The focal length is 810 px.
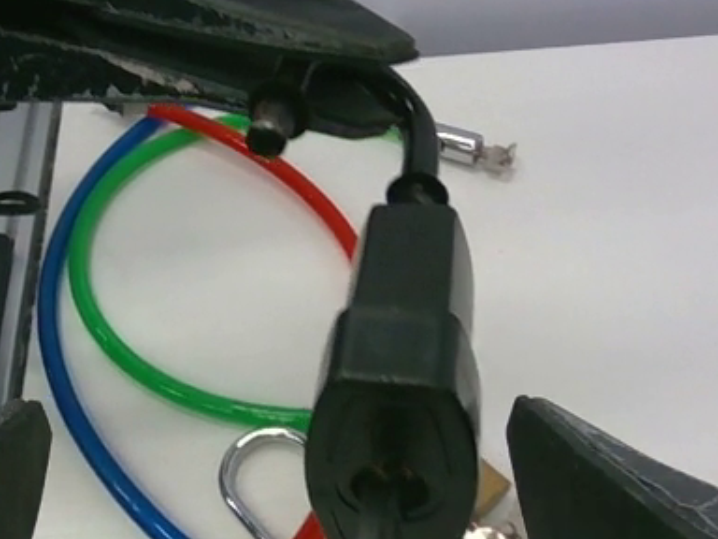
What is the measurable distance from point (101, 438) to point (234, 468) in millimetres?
74

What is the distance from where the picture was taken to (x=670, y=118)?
0.630 meters

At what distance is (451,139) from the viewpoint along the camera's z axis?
574mm

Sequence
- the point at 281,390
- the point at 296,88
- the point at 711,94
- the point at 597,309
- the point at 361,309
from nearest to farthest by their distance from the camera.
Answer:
the point at 361,309, the point at 296,88, the point at 281,390, the point at 597,309, the point at 711,94

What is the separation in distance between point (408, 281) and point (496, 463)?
0.985ft

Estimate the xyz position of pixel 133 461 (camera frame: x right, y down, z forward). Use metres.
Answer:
(-0.116, 0.099, 0.402)

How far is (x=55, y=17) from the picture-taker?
6.61 inches

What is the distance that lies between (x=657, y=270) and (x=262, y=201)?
25.5 centimetres

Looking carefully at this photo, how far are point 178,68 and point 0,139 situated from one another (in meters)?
0.483

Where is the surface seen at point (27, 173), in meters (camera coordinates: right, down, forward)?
(-0.238, -0.069, 0.565)

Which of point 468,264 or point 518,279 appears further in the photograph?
point 518,279

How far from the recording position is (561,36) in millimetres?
738

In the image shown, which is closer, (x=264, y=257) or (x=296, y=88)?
(x=296, y=88)

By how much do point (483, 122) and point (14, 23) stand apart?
0.485 metres

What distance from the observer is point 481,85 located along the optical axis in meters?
0.657

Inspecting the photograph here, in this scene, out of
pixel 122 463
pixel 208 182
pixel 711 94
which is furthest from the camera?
pixel 711 94

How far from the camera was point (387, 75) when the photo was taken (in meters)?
0.176

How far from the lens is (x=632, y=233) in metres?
0.539

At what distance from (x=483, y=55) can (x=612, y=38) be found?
139 mm

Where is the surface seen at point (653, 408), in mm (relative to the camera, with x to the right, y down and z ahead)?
(155, 75, 440)

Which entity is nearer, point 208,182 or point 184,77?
point 184,77

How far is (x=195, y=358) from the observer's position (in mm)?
452

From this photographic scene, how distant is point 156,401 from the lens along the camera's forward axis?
0.429 metres
